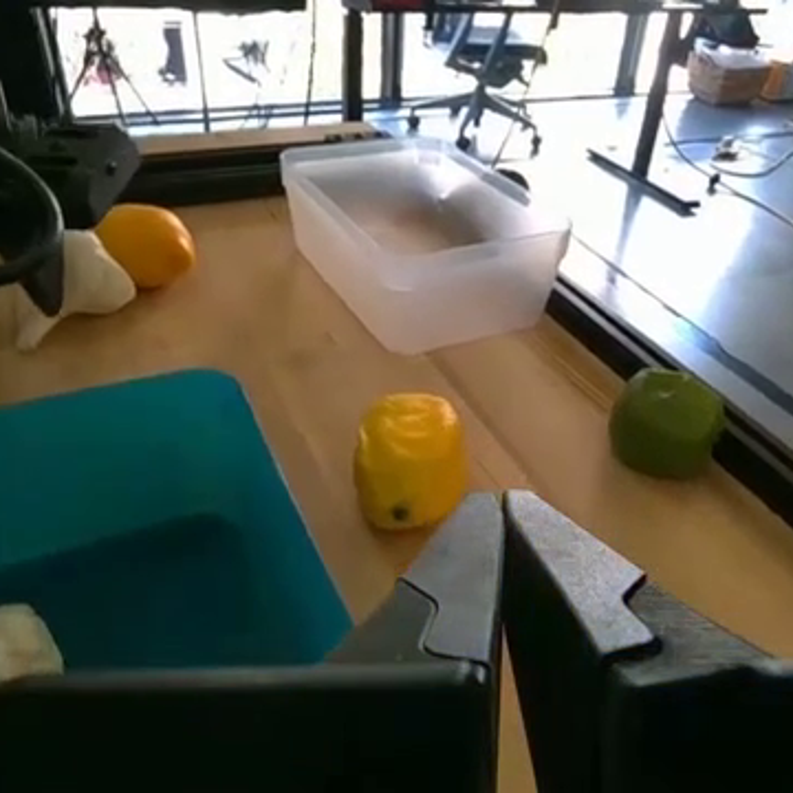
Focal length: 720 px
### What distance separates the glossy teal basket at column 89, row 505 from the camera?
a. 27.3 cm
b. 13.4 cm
a. 27.3 cm

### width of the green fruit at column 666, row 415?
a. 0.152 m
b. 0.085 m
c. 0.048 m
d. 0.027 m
c. 0.048 m

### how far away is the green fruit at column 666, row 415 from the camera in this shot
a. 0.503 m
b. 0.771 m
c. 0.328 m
c. 0.328 m

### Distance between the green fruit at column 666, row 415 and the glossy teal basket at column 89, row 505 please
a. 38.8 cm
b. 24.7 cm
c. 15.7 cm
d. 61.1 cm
b. 24.7 cm

